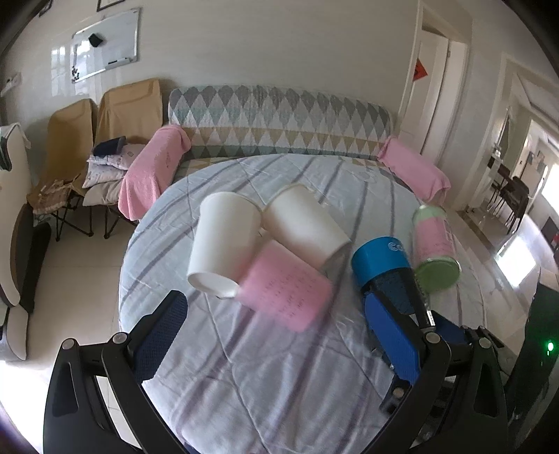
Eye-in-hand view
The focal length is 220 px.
Query: is the camera less than 90 centimeters away from point 318,129
Result: nope
Query: does point 301,346 sit further than 7 centimeters away from the lens
Result: yep
Query: closest to cam between point 438,241 and point 222,345?
Result: point 222,345
Query: Any idea how far point 301,346 is from point 413,172?
Result: about 139.2 centimeters
Query: Quick one: how much further out is point 413,172 than point 158,80?
Result: about 20.2 centimeters
Query: Depth of point 169,269 from the viewer?
Result: about 21.2 centimeters
Query: Can you measure point 318,129 to point 158,80?
Result: about 107.1 centimeters
